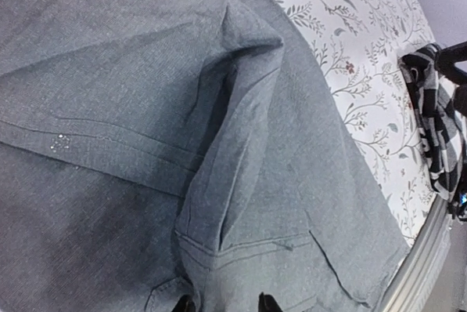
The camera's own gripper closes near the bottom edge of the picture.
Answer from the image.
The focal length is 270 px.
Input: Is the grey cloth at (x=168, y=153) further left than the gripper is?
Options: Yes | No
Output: Yes
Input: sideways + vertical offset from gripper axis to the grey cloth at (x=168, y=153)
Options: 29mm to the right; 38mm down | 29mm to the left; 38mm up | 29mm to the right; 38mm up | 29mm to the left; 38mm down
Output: 29mm to the left; 38mm up
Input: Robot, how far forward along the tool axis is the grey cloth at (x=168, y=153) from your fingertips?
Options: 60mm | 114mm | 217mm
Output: 60mm
